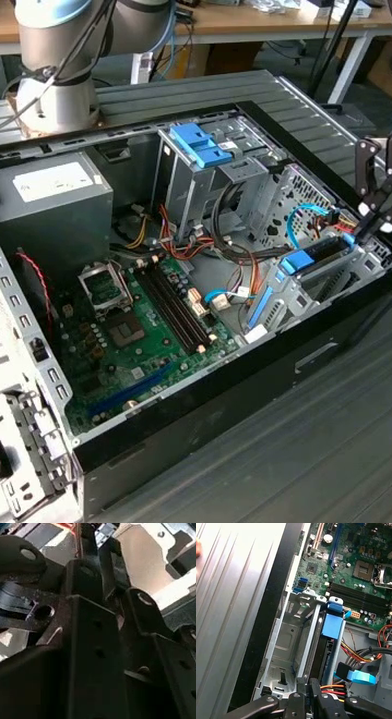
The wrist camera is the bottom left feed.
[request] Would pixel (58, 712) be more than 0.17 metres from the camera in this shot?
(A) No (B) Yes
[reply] (A)
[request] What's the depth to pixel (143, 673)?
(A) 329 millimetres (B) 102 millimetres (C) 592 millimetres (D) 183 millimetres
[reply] (B)
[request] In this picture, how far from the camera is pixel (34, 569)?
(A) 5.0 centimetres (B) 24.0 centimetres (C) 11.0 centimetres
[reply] (C)
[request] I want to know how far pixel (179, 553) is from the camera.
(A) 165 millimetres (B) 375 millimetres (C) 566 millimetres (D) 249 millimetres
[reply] (A)
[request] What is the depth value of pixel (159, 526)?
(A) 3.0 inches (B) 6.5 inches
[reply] (B)
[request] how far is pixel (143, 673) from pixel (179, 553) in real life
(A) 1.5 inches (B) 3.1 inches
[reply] (B)
